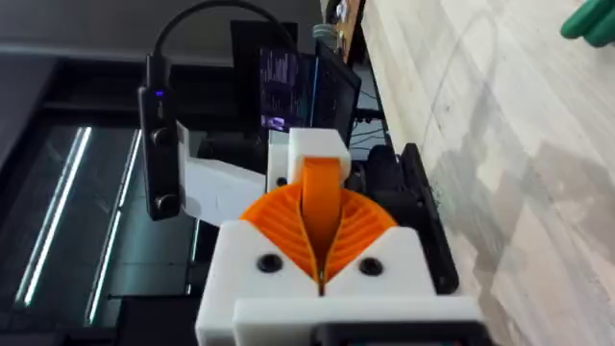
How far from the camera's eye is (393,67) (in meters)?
0.575

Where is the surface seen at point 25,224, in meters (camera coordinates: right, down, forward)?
(-2.067, 0.411, 2.538)

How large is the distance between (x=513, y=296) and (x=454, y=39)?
0.860ft

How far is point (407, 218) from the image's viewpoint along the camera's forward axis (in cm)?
40.6

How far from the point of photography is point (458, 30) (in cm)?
37.0

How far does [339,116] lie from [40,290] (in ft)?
8.414

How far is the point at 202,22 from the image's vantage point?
10.427ft

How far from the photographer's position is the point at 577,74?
22.4cm

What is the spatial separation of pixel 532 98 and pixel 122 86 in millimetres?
3656

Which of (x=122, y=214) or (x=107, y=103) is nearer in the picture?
(x=122, y=214)

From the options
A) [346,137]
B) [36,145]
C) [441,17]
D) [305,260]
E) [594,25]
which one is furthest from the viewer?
[36,145]

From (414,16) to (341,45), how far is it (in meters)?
1.053

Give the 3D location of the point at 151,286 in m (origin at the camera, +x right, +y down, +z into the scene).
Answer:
(-1.184, 0.882, 2.595)

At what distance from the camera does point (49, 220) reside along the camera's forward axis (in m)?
2.631

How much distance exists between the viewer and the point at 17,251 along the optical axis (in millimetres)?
2428

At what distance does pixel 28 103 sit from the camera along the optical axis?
9.209 ft

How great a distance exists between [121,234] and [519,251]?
9.952ft

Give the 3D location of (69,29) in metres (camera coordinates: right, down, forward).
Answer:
(-2.120, -1.213, 3.076)

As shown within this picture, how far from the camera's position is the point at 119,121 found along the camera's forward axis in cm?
317.6

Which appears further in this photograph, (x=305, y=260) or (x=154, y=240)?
(x=154, y=240)

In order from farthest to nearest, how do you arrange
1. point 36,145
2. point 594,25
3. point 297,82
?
point 36,145 > point 297,82 > point 594,25

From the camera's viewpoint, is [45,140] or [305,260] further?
[45,140]

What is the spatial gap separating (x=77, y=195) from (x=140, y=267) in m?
0.823
